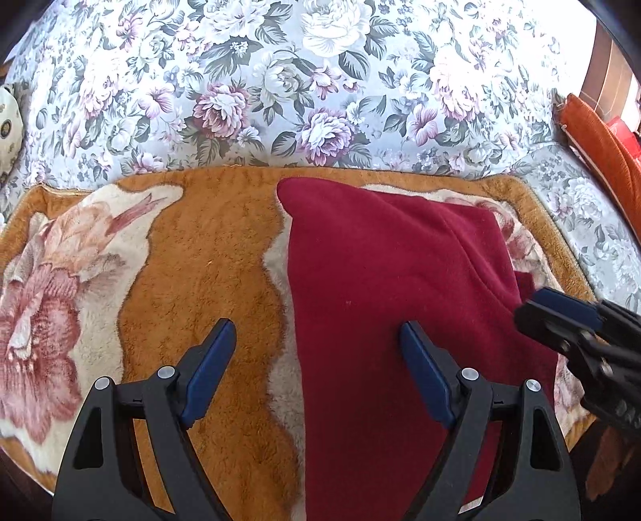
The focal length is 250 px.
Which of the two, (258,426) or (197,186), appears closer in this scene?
(258,426)

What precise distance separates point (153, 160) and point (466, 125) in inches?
19.48

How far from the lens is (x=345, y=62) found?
0.251m

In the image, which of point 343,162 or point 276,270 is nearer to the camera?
point 276,270

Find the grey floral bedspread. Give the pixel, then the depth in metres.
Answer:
[304, 92], 0.268 metres

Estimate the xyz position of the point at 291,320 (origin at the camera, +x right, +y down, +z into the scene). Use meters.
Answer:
(-0.020, 0.043, 0.183)

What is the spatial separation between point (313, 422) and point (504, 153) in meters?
0.489

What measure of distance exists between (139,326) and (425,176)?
1.353ft

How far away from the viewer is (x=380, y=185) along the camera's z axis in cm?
31.8

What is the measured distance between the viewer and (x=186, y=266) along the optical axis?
0.675ft

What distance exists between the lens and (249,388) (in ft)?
0.491

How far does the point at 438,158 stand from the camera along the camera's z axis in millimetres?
336

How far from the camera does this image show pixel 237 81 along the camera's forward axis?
0.247 m

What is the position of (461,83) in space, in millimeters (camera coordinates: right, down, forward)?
(231, -289, 265)

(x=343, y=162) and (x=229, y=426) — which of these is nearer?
(x=229, y=426)

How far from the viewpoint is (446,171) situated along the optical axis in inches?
13.70

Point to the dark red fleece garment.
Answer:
[384, 289]

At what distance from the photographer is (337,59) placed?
0.812ft

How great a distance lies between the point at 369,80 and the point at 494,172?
0.277 m
